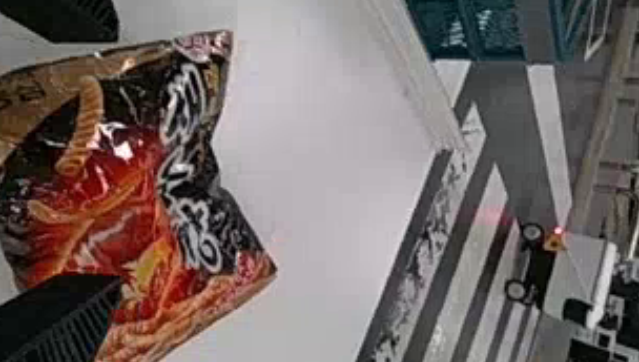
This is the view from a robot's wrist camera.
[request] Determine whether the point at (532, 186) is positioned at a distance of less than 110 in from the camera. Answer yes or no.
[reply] no
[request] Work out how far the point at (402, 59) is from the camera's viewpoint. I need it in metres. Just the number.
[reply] 0.524
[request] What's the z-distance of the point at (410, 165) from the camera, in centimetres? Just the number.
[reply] 61.5
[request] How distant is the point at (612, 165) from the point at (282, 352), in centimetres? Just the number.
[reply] 754.9
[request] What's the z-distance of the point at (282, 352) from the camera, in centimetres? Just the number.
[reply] 46.6
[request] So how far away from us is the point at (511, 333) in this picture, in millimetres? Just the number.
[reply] 4802
